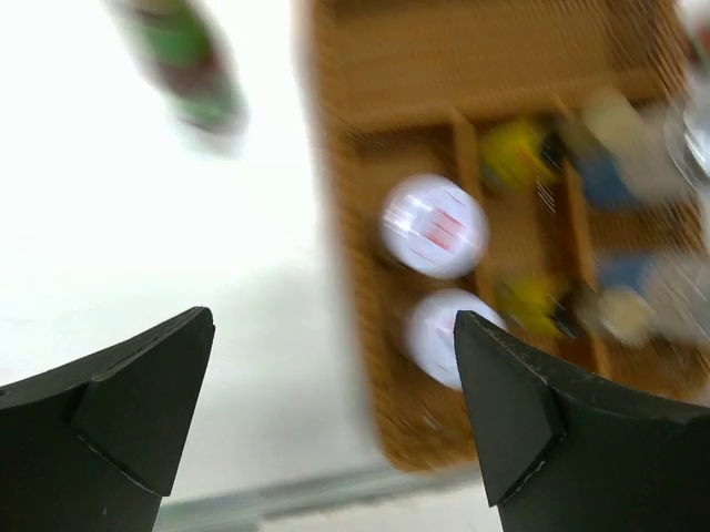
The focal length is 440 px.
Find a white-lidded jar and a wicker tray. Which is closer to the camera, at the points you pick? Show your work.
White-lidded jar: pixel (433, 224), depth ≈ 28.2 cm
Wicker tray: pixel (417, 74), depth ≈ 37.1 cm
Depths: 28.2 < 37.1
Closer to the camera: white-lidded jar
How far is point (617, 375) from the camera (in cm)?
40.4
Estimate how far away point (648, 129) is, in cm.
27.3
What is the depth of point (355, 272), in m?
0.321
